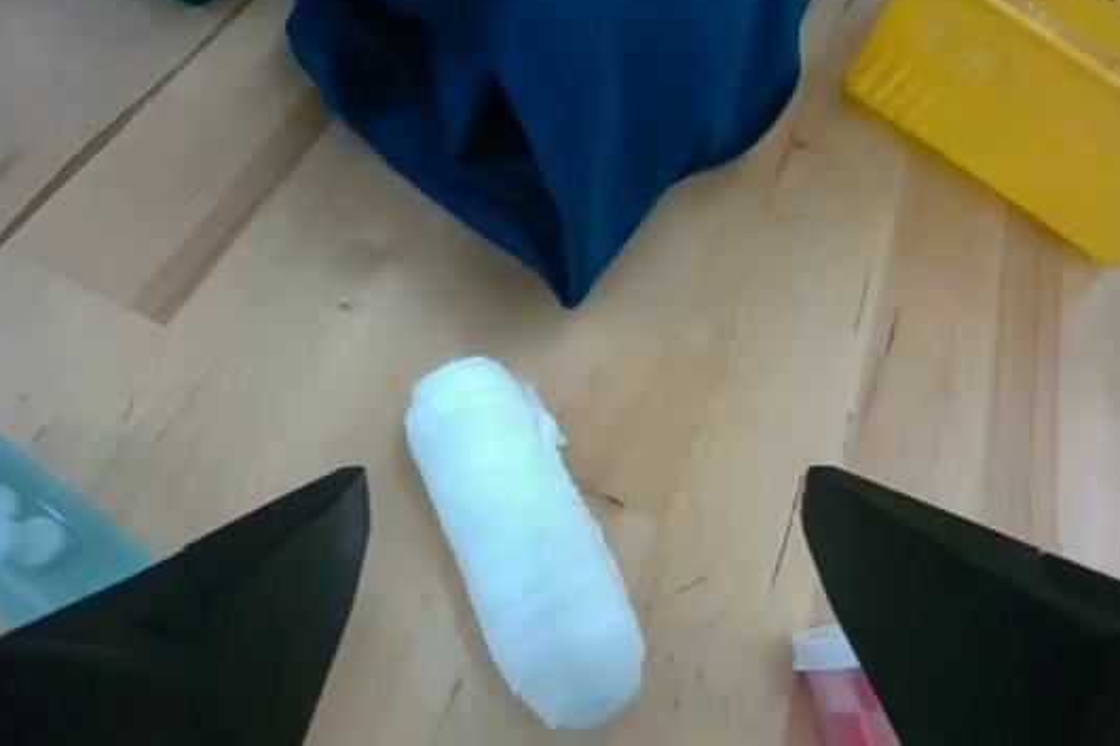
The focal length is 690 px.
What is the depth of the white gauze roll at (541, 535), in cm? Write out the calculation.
Real size ≈ 3.1 cm
Endpoints: (460, 568), (594, 515)
Size in pixels = √((594 - 460)² + (568 - 515)²) = 144 px
Depth = focal length × real size / size in pixels = 690 × 3.1 / 144 = 14.9 cm
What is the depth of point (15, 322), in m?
0.157
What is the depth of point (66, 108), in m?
0.182
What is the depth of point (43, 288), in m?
0.162
